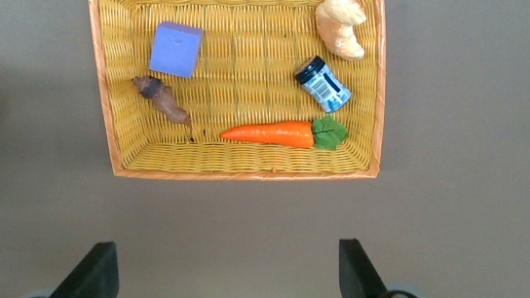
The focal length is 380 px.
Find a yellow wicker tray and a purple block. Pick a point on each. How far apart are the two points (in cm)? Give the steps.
Yellow wicker tray: pixel (255, 18), depth ≈ 56.0 cm
Purple block: pixel (177, 41), depth ≈ 51.0 cm
Gap across the image ≈ 11.4 cm
Depth gap = 56.0 - 51.0 = 5.0 cm
Straight-line distance = √(gap across the image² + depth gap²) = √(11.4² + 5.0²) = 12.4 cm
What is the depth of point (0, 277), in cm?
66.9
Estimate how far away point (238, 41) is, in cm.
56.8
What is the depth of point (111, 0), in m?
0.519
